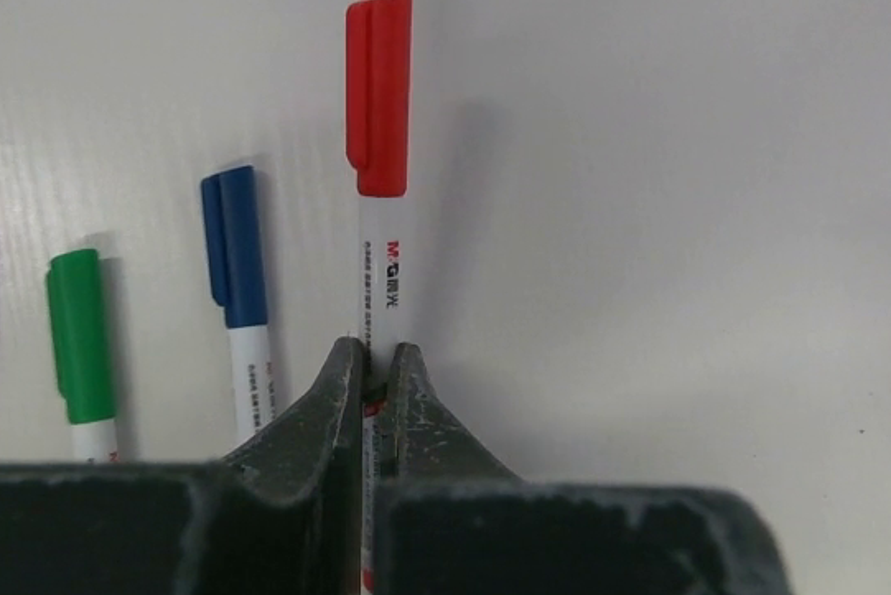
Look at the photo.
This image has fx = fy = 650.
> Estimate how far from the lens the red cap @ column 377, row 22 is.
around 0.118 metres
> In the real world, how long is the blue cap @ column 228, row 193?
around 0.039 metres
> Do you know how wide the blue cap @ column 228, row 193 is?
around 0.012 metres
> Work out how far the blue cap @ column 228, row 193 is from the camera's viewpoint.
around 0.160 metres
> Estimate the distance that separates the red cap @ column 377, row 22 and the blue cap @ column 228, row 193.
around 0.063 metres
